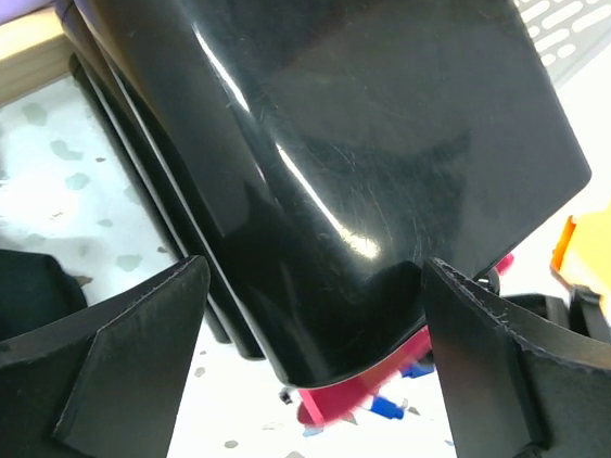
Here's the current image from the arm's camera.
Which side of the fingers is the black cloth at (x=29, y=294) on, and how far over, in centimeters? left: 13.8
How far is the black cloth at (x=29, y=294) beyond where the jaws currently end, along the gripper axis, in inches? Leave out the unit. 0.8
